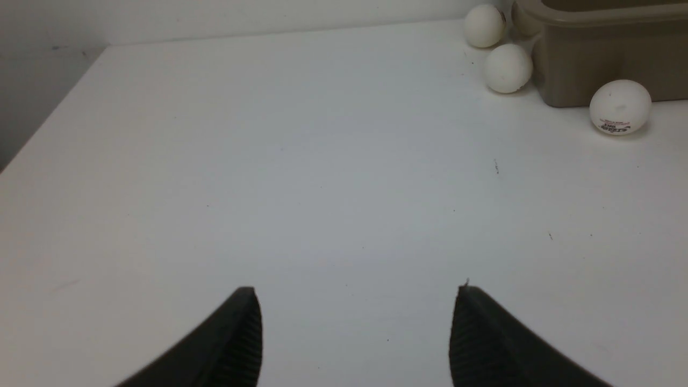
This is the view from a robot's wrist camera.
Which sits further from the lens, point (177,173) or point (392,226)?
point (177,173)
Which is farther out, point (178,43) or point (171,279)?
point (178,43)
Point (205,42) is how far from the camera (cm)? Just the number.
56.7
